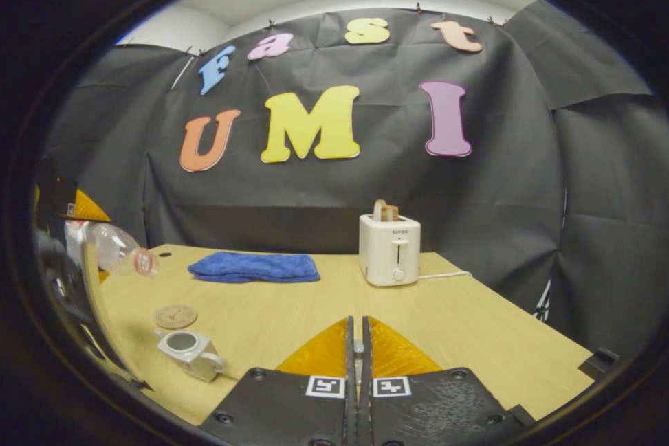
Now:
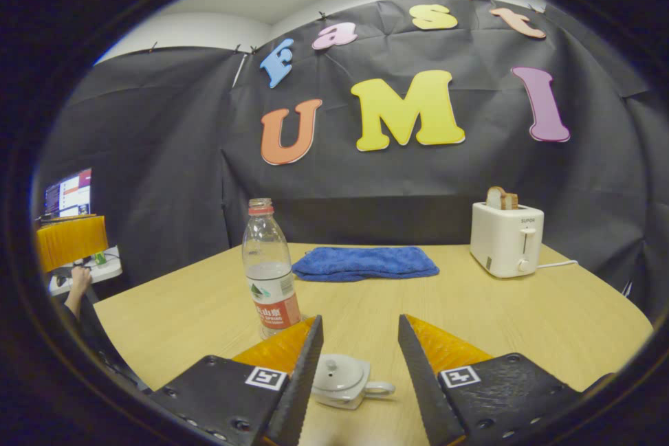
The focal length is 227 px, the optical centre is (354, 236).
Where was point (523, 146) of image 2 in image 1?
[419, 160]
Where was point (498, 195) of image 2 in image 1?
[380, 208]
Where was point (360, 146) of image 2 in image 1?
[264, 158]
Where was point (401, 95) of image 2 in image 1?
[308, 110]
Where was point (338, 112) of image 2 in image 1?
[252, 123]
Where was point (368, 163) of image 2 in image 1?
[270, 174]
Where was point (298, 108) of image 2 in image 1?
[218, 117]
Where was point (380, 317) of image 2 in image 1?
[252, 315]
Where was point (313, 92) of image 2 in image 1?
[235, 102]
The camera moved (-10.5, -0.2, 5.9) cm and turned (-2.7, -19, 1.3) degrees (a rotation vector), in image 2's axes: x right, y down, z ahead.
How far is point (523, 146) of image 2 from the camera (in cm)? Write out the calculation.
In image 1: (419, 160)
Lens distortion: too large to triangulate
Estimated depth ≈ 50.9 cm
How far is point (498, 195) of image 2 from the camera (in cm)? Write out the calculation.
In image 1: (380, 208)
Lens distortion: too large to triangulate
Estimated depth ≈ 49.4 cm
